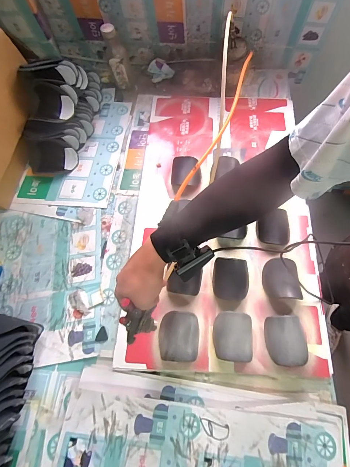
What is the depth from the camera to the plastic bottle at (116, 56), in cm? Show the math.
Edges: (109, 23), (126, 89)
Actual size across the view ≈ 22.0 cm
Size in the image = sqrt((126 - 109)^2 + (89 - 23)^2) = 68 px
Focal length ≈ 260 px
Distance = focal length * actual size / size in the image = 260 * 22.0 / 68 = 84.1 cm
